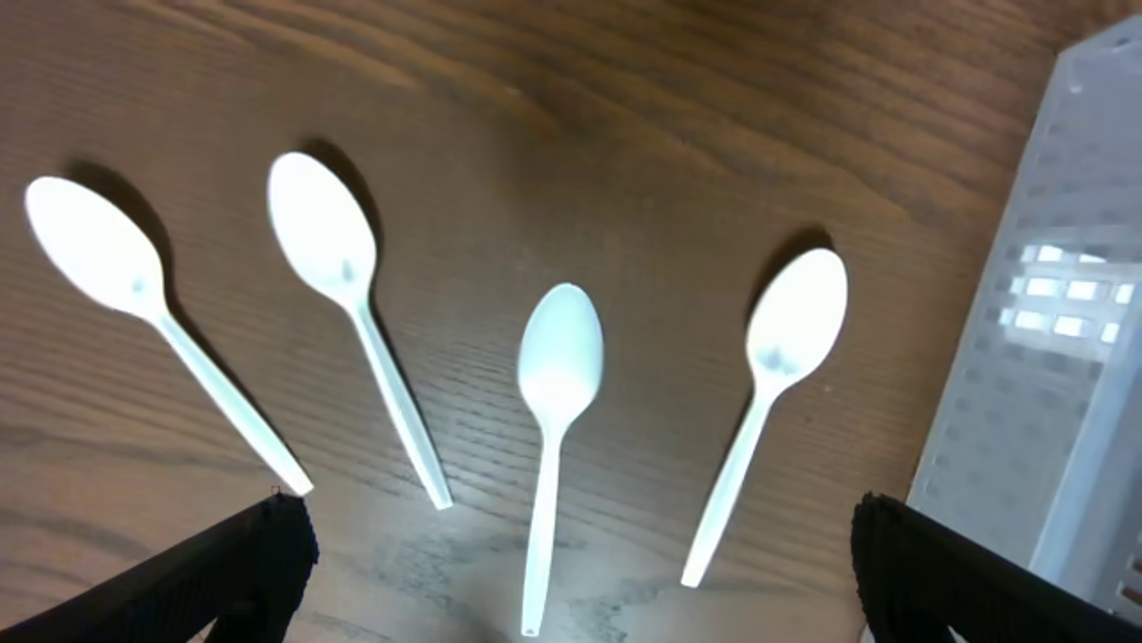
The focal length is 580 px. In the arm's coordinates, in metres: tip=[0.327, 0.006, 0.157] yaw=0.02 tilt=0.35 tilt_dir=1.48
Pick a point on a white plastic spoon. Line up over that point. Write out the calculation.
White plastic spoon: at (561, 349)
Where the gripper would land: (558, 360)
Offset right in the picture: about 0.001 m
Offset up in the picture: about 0.005 m
Picture right, in the arm's axes = (cos(yaw), sin(yaw)) = (cos(0.02), sin(0.02)) = (1.000, 0.020)
Picture up, in the arm's axes = (-sin(yaw), cos(yaw)) = (-0.020, 1.000)
Move = offset right * picture right + offset up * picture up = 0.001 * (1.000, 0.020) + 0.005 * (-0.020, 1.000) = (0.001, 0.005) m
Target = tip + move = (0.327, 0.006) + (0.001, 0.005) = (0.328, 0.011) m
Distance to move = sqrt(0.001^2 + 0.005^2) = 0.005 m
Lined up before the move (within 0.02 m)? 0.005 < 0.02, so yes
